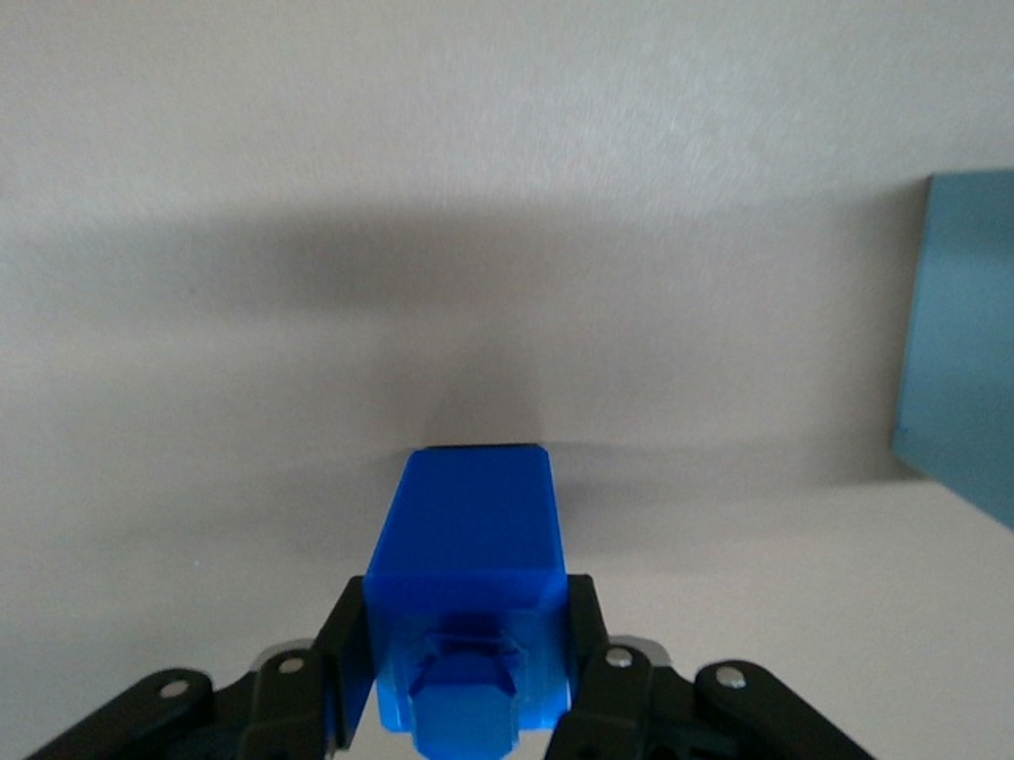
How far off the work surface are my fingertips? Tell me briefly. The fingertips are 2.2 inches off the work surface.
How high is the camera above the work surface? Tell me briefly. The lens's height over the work surface is 7.4 inches.
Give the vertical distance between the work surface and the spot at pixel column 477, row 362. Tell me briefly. The spot at pixel column 477, row 362 is 0.0 inches above the work surface.
